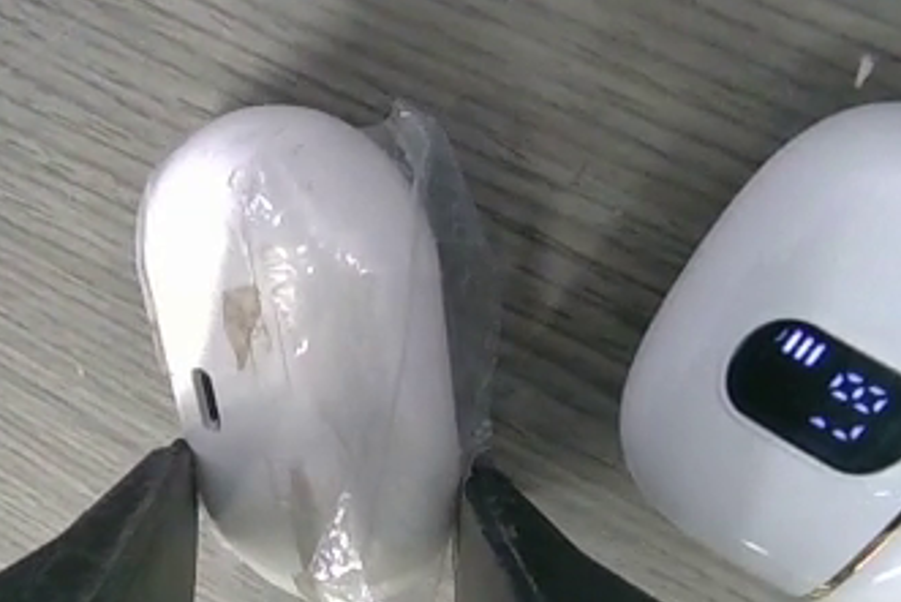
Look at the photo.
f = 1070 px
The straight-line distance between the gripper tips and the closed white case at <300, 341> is 3.3 cm.
